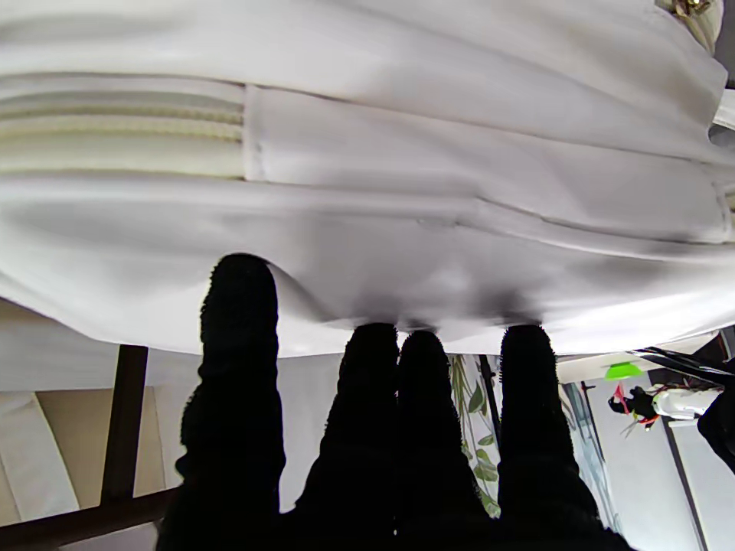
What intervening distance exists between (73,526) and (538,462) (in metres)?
0.231

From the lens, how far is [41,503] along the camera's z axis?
0.359 meters

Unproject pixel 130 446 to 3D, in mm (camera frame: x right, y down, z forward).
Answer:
(-132, 96, 246)

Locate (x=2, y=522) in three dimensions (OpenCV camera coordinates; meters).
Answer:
(-0.278, 0.189, 0.340)

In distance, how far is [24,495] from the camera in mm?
353

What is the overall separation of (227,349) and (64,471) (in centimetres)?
38.8

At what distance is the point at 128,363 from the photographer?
257mm

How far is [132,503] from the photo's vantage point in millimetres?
233

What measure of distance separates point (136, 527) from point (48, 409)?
0.218 meters

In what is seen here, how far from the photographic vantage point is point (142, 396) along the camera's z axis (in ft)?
0.843

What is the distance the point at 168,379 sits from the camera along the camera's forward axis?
1.507 ft

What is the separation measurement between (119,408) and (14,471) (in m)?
0.193

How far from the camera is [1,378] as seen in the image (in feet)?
1.194

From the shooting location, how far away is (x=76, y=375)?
40.4cm

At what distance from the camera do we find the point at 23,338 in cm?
38.0

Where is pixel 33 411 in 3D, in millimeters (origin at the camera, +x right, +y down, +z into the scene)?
(-280, 114, 375)
